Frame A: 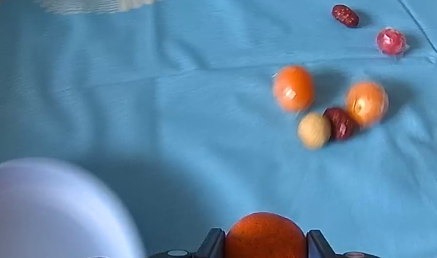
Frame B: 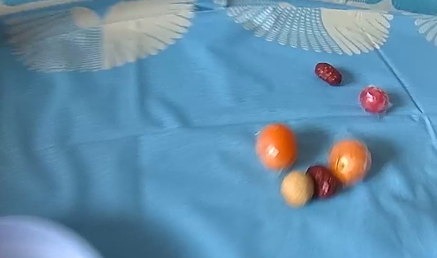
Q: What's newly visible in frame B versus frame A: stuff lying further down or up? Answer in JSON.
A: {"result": "up"}
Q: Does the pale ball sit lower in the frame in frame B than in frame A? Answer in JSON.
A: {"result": "yes"}
